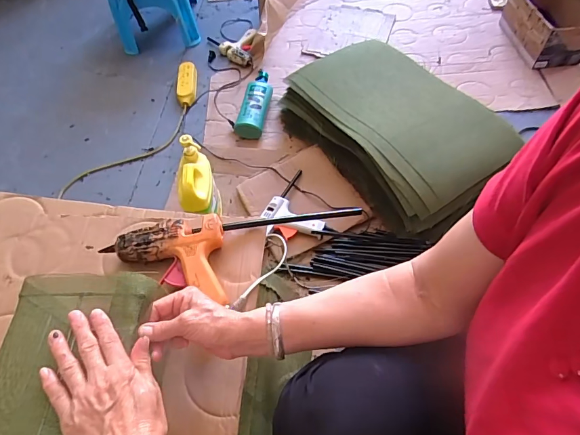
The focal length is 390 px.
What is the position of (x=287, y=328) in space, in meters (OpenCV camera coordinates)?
(-0.003, 0.123, 0.424)

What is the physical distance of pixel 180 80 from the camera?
50.48 inches

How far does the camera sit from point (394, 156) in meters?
0.896

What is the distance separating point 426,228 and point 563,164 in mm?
679

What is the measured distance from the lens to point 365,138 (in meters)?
0.934

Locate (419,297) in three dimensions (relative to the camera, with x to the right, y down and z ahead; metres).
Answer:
(0.135, 0.084, 0.403)

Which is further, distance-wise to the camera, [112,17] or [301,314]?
[112,17]

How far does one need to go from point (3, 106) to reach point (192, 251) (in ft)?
4.149

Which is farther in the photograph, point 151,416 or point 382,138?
point 382,138

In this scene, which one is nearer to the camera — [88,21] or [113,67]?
[113,67]

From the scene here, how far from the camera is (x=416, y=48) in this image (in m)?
1.360

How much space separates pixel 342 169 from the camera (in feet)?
3.402

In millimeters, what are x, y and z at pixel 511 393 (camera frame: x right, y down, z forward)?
(149, 118, 258)

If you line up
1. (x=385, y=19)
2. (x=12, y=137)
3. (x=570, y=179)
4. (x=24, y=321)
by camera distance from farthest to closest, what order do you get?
(x=385, y=19) → (x=12, y=137) → (x=24, y=321) → (x=570, y=179)

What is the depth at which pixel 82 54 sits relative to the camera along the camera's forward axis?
145.2cm

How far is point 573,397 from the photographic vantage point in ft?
0.736

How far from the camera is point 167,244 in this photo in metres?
0.567

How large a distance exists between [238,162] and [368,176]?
0.380 meters

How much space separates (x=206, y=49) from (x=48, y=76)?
601 mm

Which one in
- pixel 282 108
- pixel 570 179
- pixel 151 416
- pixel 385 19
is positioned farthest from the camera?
pixel 385 19

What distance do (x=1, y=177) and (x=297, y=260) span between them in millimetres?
974

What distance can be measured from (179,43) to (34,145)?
0.609 meters

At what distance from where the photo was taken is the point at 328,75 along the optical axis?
1.074m
